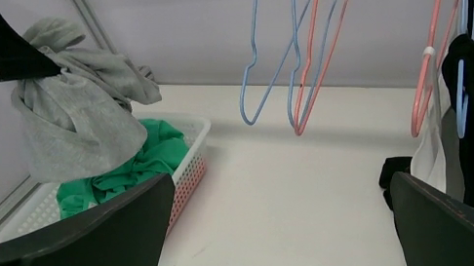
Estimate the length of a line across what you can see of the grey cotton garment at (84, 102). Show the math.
Physical size ~ 18.1 cm
Edge pixels: (69, 180), (95, 51)
Size in pixels = sqrt((95 - 69)**2 + (180 - 51)**2) = 132 px
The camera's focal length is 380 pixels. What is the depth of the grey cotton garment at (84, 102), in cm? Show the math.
Distance = focal length * physical size / size in pixels = 380 * 18.1 / 132 = 52.1 cm
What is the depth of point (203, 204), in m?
0.71
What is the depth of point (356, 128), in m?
0.78
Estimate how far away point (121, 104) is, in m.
0.54
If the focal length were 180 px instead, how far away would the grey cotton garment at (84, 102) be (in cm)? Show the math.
Distance = focal length * physical size / size in pixels = 180 * 18.1 / 132 = 24.7 cm
